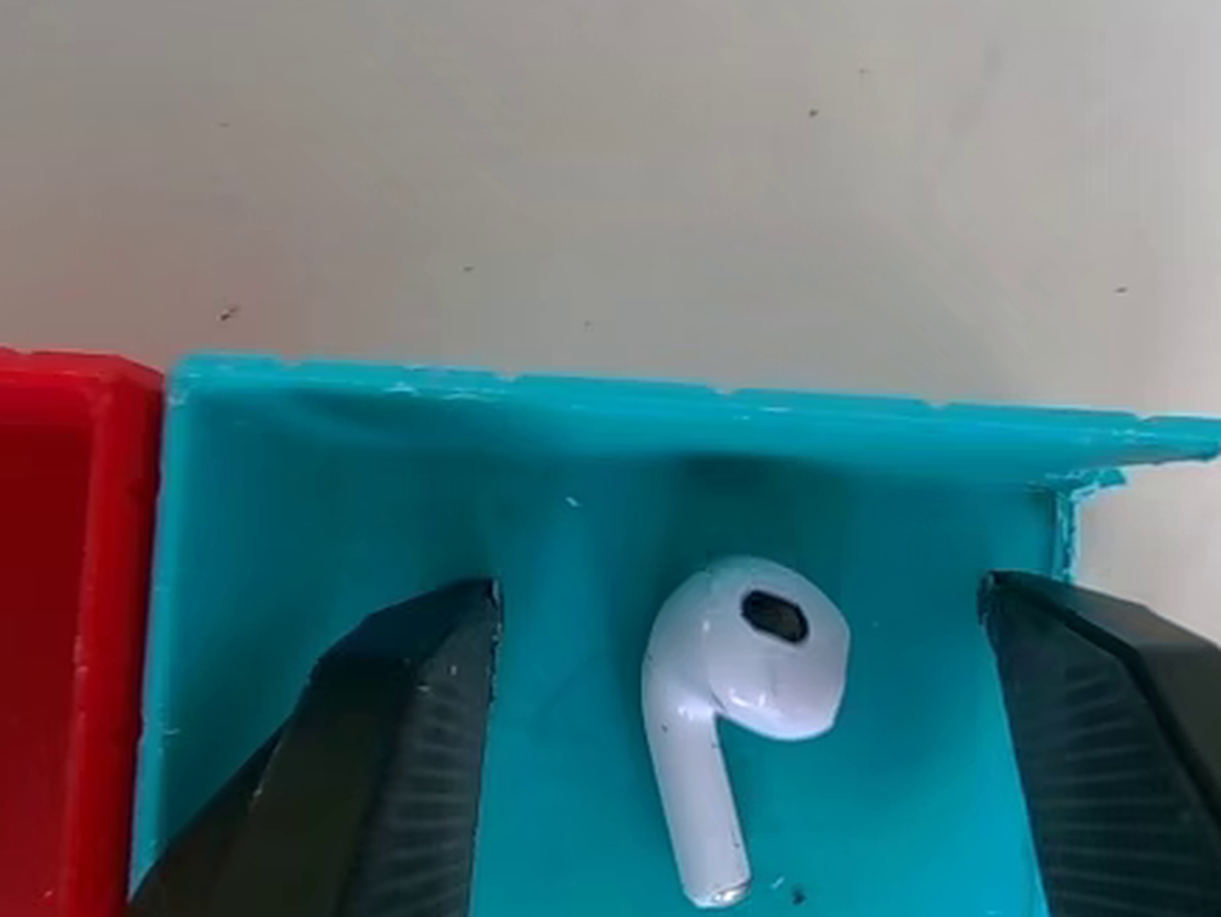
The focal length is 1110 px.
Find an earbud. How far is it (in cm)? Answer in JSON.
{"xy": [738, 710], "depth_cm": 9.7}
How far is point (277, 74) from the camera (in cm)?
10.9
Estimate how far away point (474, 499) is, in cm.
10.7
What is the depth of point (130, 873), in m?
0.078
